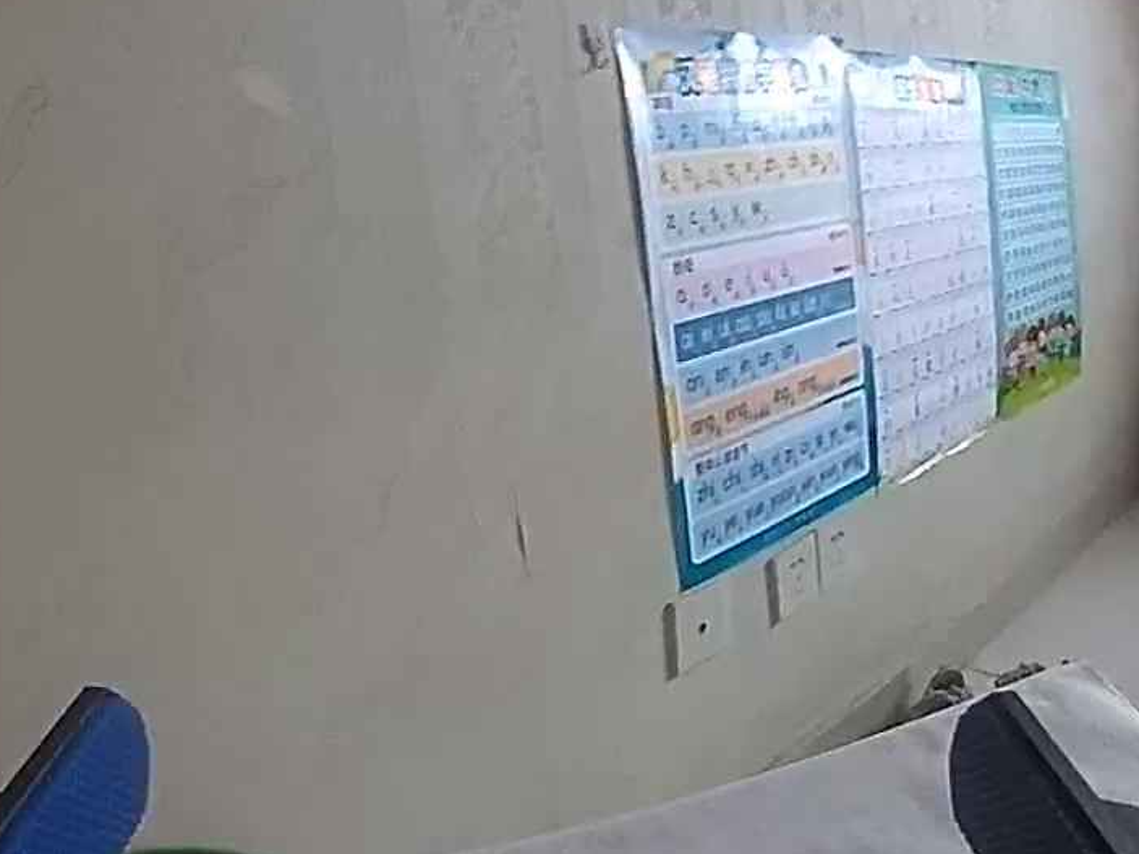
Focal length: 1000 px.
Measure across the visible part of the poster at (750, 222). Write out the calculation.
True size ≈ 58.0 cm
Opposite edges: (729, 34), (786, 536)
Size in the image = √((786 − 729)² + (536 − 34)²) = 505 px
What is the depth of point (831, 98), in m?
1.145
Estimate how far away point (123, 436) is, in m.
0.669
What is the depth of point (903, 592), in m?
1.366
